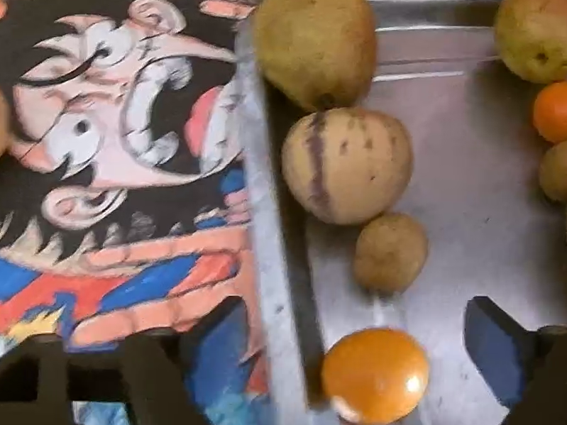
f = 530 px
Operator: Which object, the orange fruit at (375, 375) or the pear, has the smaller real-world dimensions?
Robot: The orange fruit
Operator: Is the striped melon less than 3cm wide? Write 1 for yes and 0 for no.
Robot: 0
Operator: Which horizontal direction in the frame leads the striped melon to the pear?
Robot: Right
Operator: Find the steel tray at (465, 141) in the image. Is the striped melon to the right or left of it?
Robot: Left
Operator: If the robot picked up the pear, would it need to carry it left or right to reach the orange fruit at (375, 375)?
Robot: Left
